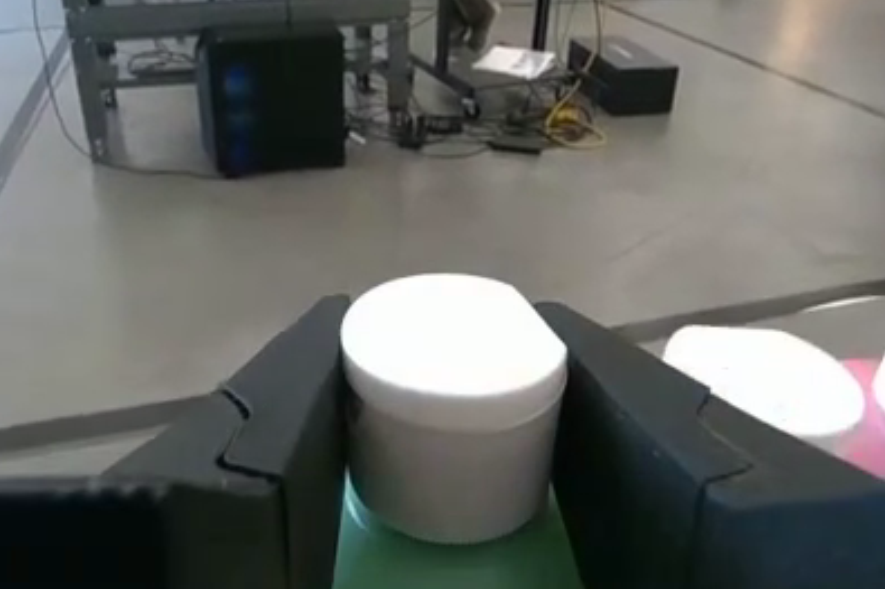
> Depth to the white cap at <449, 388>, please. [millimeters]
That's 76 mm.
